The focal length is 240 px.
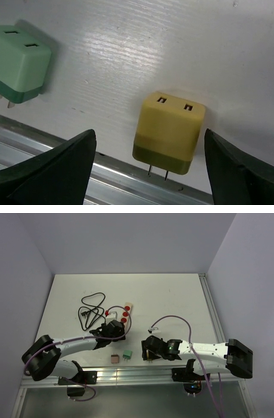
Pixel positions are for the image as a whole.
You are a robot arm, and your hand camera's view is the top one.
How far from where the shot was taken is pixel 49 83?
0.648 ft

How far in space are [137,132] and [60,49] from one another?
8.8cm

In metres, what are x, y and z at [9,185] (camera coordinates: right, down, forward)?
(-0.036, 0.024, 0.069)

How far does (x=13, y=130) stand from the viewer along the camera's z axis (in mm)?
232

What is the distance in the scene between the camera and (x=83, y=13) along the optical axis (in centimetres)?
16.6

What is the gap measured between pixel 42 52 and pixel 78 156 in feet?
0.304

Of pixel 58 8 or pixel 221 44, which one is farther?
pixel 58 8

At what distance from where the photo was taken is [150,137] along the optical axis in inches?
5.91

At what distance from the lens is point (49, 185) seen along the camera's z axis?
3.59 inches

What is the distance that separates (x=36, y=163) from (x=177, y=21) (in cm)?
11.1

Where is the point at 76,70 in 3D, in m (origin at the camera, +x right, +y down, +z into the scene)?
(-0.046, -0.025, 0.184)

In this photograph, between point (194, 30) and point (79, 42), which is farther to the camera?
point (79, 42)

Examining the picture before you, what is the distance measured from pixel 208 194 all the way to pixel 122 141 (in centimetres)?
8.3

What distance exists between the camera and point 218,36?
0.458 feet

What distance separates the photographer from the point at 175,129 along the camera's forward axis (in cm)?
14.4

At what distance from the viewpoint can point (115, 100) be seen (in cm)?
18.1

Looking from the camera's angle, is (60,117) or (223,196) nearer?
(223,196)

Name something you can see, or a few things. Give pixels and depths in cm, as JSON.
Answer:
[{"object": "yellow plug", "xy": [170, 125], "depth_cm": 14.4}]
